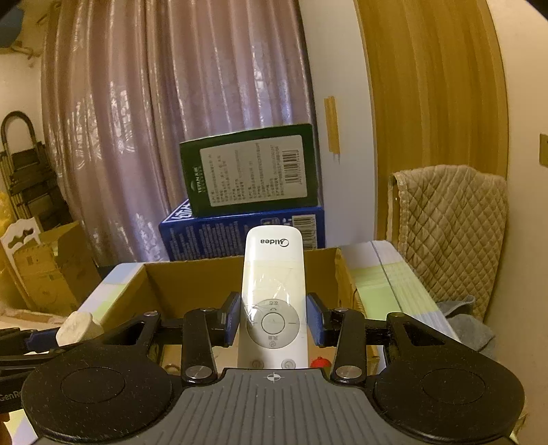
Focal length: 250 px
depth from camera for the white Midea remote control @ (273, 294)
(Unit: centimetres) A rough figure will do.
about 14 cm
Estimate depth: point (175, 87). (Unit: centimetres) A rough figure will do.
about 116 cm
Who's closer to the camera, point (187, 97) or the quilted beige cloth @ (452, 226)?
the quilted beige cloth @ (452, 226)
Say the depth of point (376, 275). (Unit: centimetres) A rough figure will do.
about 51 cm
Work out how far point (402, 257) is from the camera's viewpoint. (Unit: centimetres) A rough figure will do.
about 56 cm
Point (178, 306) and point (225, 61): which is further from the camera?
point (225, 61)
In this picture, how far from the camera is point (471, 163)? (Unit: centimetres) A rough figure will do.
about 54 cm
